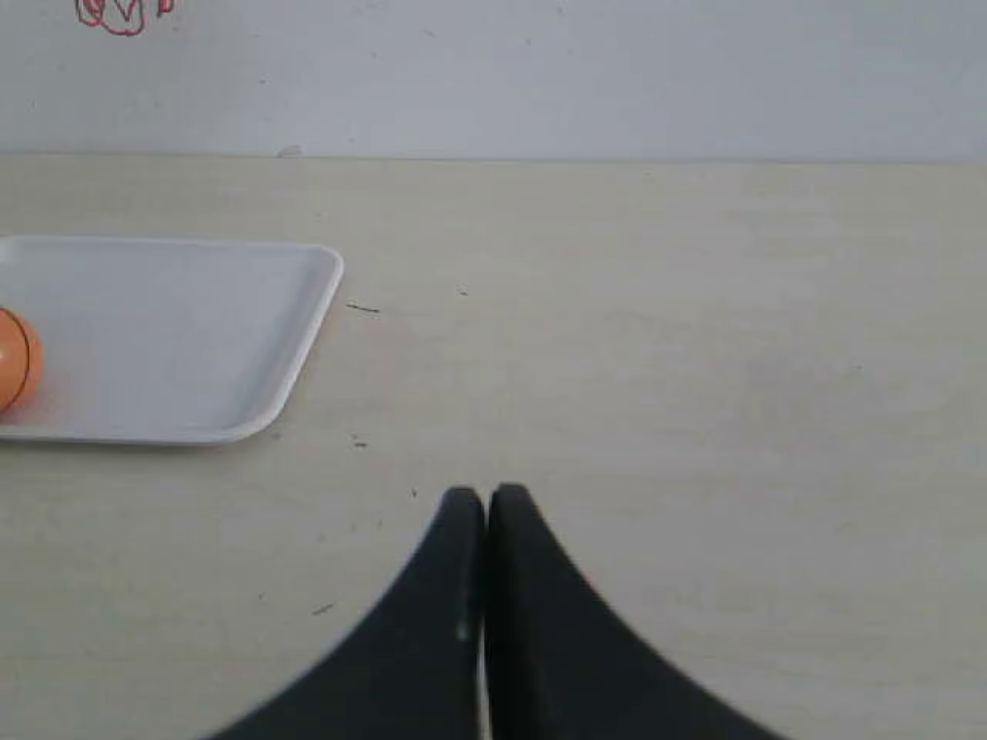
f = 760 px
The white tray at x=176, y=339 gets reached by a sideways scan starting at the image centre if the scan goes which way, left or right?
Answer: left
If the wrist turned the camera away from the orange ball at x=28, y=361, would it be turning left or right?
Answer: right
